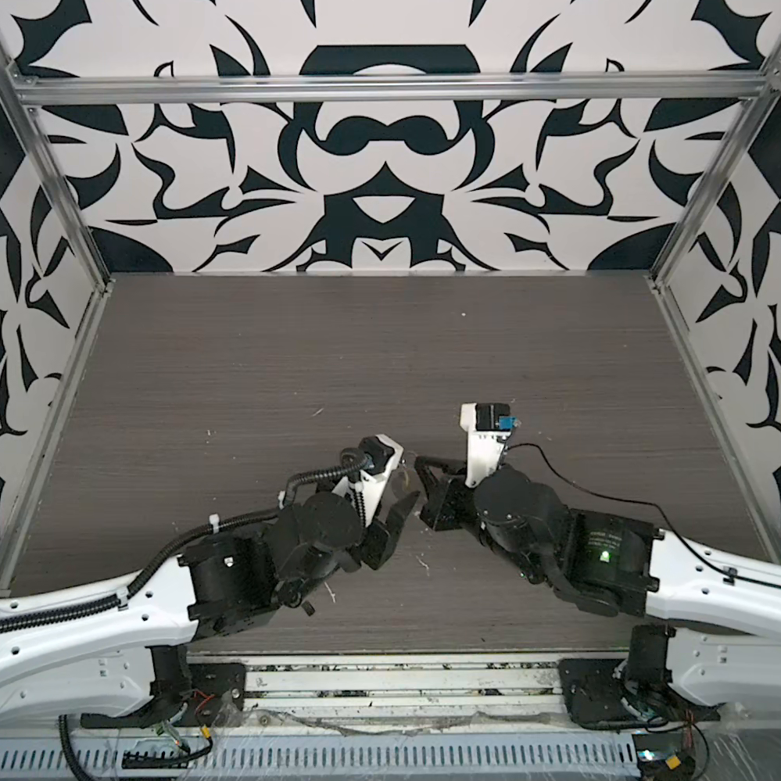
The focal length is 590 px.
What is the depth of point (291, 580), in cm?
55.2
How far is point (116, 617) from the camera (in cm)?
48.1
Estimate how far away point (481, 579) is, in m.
0.844
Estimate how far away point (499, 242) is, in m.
1.226
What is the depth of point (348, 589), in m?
0.840
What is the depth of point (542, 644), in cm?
79.1
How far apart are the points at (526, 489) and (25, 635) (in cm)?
41.8
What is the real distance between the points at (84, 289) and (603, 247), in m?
1.093
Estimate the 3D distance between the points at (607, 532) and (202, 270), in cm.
97.1
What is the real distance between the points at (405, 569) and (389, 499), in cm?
10.9
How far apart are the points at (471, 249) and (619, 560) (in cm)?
81.3
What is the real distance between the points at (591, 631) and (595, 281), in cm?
71.0
